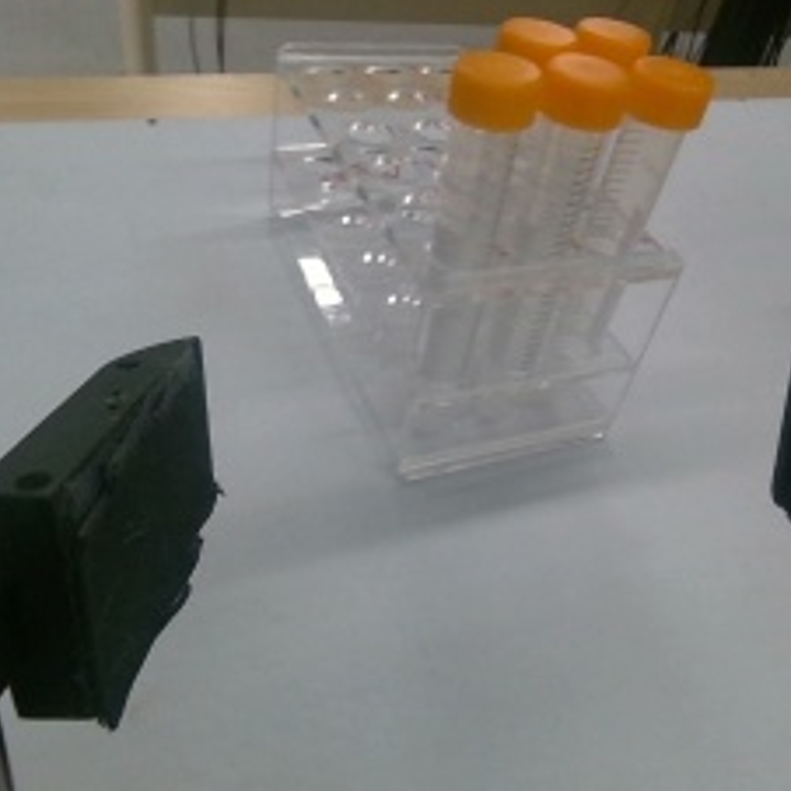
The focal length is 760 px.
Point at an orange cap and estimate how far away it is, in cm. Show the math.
Location: (495, 78)
Endpoints: (454, 84), (536, 98)
Size in pixels = √((536 - 454)² + (98 - 84)²) = 83 px
Real size ≈ 1.9 cm
Depth = focal length × real size / size in pixels = 760 × 1.9 / 83 = 17.4 cm
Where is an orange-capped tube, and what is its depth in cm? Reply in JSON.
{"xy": [537, 40], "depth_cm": 18.7}
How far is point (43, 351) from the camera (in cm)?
25.2
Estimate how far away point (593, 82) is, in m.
0.17
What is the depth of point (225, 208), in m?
0.33
